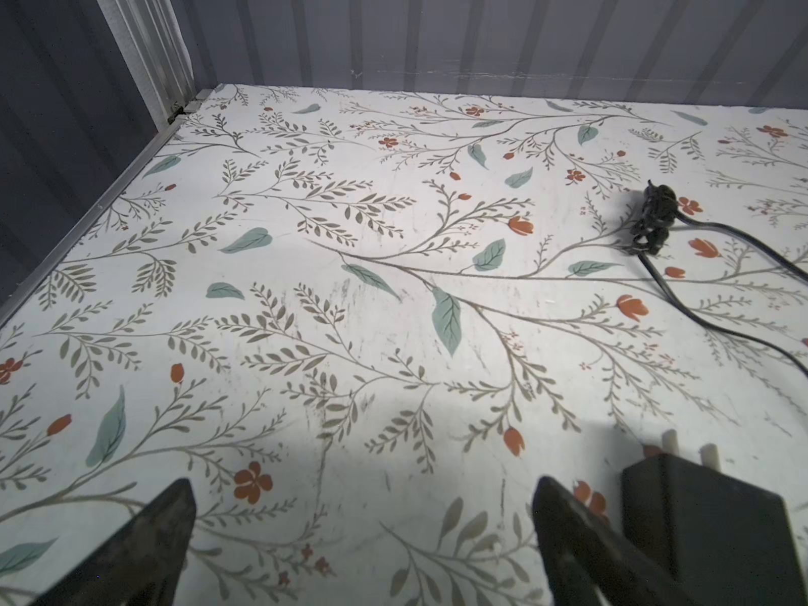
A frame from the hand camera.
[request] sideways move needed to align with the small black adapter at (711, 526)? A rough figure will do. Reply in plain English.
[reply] Close to 11 centimeters right.
